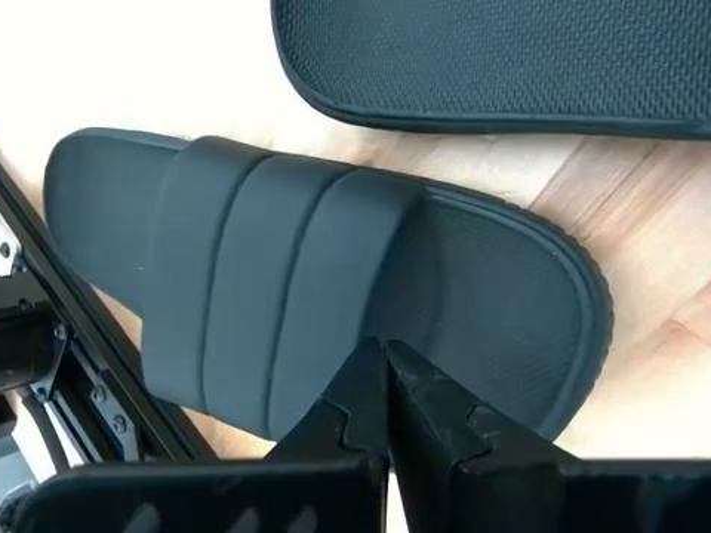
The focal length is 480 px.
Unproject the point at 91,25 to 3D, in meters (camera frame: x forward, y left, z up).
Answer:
(0.244, 0.138, 0.126)

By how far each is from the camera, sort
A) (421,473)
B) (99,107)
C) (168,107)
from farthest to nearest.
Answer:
(99,107) > (168,107) > (421,473)

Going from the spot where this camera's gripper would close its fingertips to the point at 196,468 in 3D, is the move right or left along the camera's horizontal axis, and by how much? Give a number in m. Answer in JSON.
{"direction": "left", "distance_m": 0.018}

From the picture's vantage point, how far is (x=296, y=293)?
141mm

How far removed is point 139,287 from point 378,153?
134 millimetres

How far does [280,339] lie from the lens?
0.145 meters

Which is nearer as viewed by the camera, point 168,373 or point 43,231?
point 168,373

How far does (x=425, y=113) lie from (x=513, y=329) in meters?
0.064

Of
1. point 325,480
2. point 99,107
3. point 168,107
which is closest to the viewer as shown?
point 325,480

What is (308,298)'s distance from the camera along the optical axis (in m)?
0.139

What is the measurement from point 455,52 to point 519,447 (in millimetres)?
100

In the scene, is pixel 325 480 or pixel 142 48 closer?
pixel 325 480

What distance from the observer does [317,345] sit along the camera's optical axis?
14.0 cm

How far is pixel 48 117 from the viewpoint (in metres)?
0.277

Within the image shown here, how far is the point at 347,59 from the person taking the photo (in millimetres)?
134

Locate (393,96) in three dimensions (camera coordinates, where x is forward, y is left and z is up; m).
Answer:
(0.129, -0.010, 0.046)

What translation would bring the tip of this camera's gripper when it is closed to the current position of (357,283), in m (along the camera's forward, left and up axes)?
(0.022, 0.006, 0.015)

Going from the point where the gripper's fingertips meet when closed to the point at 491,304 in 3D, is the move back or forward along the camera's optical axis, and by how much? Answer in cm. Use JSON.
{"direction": "forward", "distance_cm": 2.9}

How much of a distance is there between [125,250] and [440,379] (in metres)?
0.190

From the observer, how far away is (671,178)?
0.406 ft

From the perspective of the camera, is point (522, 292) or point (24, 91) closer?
point (522, 292)

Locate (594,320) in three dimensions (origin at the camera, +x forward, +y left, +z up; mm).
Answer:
(128, -63, -14)

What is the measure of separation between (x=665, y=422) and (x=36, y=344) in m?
0.282

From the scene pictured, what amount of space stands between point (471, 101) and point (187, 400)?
13.4 cm

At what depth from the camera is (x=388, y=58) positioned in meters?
0.130

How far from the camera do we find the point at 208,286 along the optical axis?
0.156m

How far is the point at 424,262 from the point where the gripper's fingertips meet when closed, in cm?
4.2
